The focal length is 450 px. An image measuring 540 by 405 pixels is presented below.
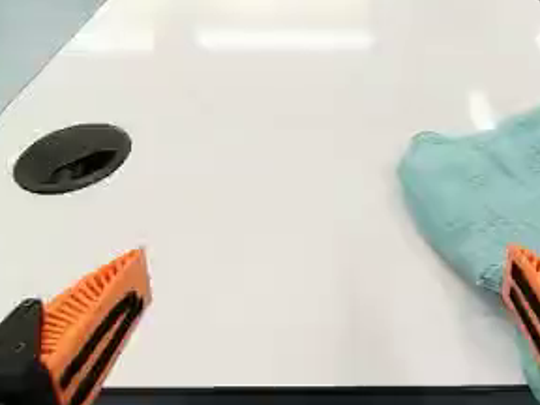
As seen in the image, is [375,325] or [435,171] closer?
[375,325]

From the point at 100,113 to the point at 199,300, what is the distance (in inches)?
9.34

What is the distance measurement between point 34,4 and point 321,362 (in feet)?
8.897

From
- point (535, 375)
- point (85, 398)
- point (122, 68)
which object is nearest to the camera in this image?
point (85, 398)

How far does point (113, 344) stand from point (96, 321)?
0.019 meters

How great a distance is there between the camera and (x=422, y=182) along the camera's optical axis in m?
0.310

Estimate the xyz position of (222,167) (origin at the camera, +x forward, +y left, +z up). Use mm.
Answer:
(364, 37, 29)

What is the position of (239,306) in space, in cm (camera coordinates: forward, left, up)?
(27.5, 1.7, -6.1)

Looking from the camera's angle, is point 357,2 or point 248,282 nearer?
point 248,282

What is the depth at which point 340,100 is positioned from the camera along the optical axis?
0.418 metres

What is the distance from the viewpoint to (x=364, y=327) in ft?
0.843

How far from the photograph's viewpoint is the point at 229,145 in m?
0.382

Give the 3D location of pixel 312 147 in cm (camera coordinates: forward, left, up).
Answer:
(37.2, -3.6, 4.7)

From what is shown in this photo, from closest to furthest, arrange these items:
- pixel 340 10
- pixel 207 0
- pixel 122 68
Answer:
pixel 122 68 → pixel 340 10 → pixel 207 0

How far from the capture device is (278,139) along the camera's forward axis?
38.2 centimetres

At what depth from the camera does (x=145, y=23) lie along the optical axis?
0.571 m

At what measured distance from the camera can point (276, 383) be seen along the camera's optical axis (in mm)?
241

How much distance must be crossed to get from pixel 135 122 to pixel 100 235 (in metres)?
0.131

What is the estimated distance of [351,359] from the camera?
0.245 meters

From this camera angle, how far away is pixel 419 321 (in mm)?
256

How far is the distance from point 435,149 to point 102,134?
283 mm

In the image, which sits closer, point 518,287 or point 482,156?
point 518,287

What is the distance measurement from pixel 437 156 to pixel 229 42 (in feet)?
0.998
